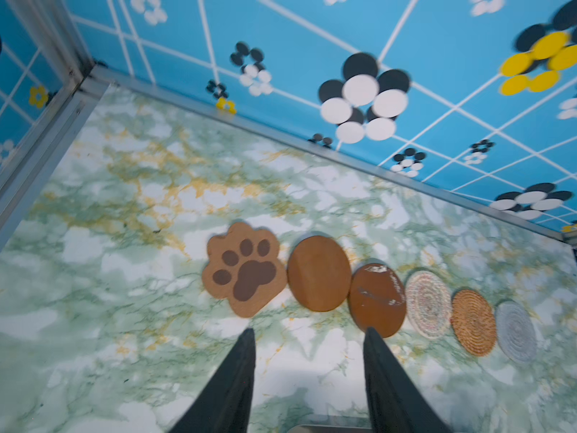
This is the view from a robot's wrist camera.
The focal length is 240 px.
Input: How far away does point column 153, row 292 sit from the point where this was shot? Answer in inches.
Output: I'd estimate 13.3in.
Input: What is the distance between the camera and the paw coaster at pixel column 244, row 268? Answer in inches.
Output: That's 14.4in.
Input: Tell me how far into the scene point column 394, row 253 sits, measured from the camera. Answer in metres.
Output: Estimated at 0.447m.
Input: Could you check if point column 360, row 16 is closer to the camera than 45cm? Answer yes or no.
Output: Yes
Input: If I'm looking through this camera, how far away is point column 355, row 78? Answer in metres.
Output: 0.359m, roughly.
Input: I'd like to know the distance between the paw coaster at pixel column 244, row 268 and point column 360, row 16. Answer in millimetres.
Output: It comes to 350mm.
